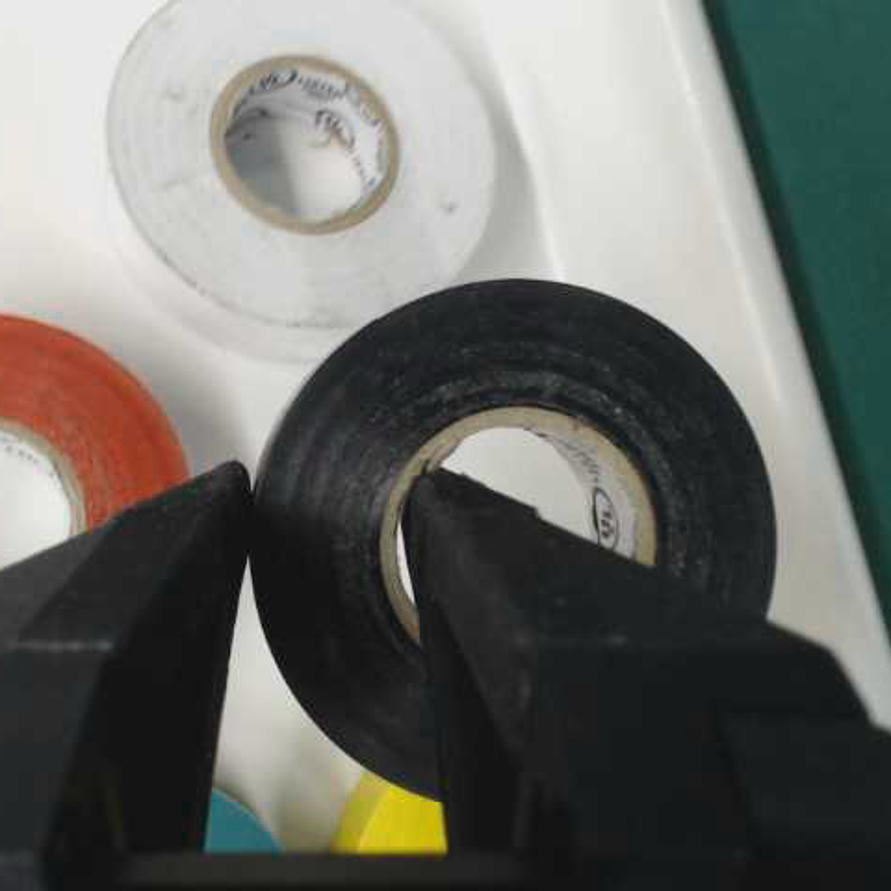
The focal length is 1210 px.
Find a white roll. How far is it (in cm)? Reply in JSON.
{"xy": [357, 73], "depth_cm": 24.1}
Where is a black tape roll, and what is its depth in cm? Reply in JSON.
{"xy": [559, 361], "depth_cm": 15.3}
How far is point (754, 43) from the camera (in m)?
0.277
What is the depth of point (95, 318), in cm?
23.5
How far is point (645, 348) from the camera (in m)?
0.155
